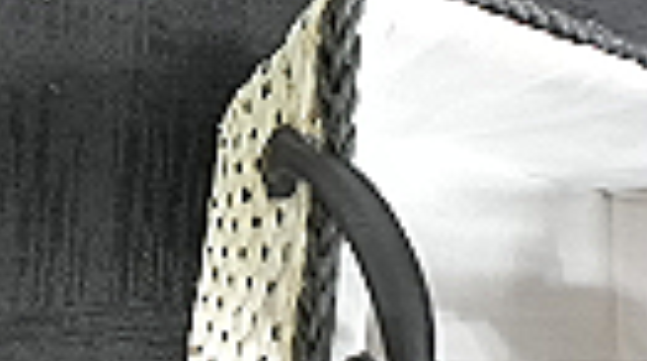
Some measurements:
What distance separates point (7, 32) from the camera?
0.312 m
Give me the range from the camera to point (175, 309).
0.366 m
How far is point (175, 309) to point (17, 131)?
0.184 m
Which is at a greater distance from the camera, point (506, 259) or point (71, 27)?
point (506, 259)
